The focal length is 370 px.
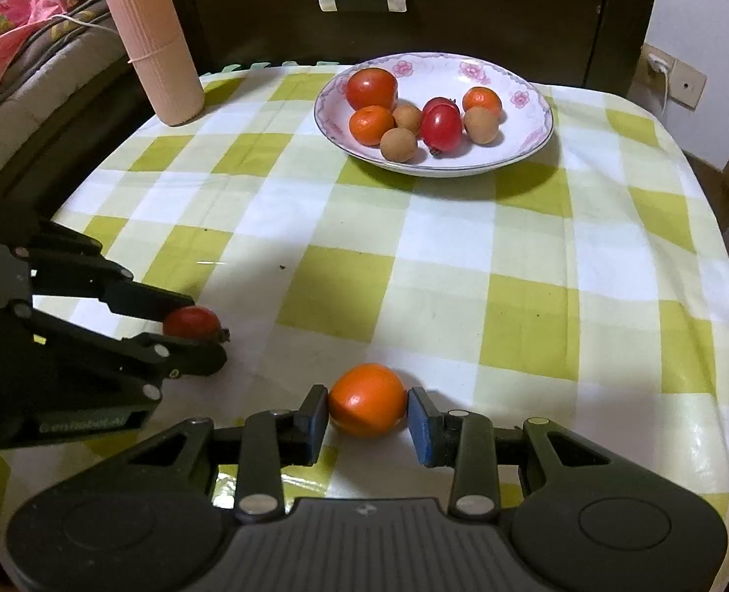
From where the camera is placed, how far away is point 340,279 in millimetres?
213

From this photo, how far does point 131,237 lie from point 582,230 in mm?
331

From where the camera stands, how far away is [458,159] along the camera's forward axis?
9.70 inches

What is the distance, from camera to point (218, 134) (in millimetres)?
308

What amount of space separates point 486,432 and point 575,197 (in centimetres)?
21.4

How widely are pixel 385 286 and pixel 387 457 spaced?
0.308 feet

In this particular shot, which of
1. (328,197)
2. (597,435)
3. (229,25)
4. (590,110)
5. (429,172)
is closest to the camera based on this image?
(597,435)

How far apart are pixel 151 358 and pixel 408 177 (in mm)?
201

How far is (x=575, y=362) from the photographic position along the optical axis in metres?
0.170

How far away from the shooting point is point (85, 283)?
0.142 meters

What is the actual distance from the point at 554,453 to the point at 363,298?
0.147 meters

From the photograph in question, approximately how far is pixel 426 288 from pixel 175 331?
137 millimetres

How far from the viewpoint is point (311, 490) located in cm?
15.3

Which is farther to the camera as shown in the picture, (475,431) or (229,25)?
(229,25)

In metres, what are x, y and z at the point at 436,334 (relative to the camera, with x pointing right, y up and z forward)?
(0.038, -0.020, 0.190)

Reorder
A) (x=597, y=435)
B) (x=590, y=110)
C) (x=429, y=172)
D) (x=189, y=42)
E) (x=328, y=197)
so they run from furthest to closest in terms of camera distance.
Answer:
(x=189, y=42), (x=590, y=110), (x=328, y=197), (x=429, y=172), (x=597, y=435)

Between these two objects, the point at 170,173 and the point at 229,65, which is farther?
the point at 229,65

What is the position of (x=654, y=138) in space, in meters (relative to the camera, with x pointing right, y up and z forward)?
(0.276, 0.154, 0.247)

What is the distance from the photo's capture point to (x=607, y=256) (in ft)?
0.647

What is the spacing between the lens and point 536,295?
0.635 feet

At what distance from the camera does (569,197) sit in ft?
0.745

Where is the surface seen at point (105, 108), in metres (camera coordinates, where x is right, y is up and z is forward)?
(-0.318, 0.235, 0.326)

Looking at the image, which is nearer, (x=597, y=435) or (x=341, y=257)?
(x=597, y=435)
